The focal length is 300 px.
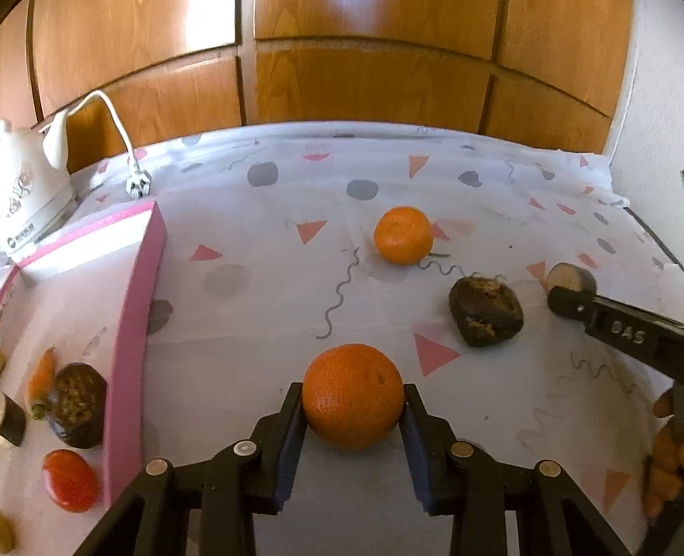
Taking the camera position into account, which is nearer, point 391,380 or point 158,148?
point 391,380

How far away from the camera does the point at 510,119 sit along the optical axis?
414 millimetres

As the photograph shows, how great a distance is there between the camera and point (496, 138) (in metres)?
0.439

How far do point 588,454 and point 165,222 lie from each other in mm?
341

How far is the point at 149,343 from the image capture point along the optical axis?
137 millimetres

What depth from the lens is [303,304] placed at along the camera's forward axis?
0.166 meters

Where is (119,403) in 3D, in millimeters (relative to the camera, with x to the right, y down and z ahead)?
(-89, 46, 86)

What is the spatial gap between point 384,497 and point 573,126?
26.96 inches

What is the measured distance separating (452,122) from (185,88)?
1.328 feet

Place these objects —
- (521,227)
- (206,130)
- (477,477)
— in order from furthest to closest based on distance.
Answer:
(206,130) > (521,227) > (477,477)

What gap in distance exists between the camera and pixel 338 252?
204 millimetres

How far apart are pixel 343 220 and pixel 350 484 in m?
0.187

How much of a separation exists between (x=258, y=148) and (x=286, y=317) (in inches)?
11.06

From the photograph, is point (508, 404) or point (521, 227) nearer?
point (508, 404)

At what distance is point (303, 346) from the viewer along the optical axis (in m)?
0.144

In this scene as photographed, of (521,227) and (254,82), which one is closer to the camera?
(521,227)

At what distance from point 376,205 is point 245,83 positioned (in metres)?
0.279

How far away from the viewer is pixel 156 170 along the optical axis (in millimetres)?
336

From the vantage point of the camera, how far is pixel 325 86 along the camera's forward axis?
0.362m

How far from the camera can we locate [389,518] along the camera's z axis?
8.3 cm

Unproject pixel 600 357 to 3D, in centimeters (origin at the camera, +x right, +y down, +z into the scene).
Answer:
(17.4, 4.7, 14.1)

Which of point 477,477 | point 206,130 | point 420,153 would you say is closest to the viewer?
point 477,477

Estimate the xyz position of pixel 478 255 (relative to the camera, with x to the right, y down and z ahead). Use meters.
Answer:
(0.104, -0.019, 0.214)
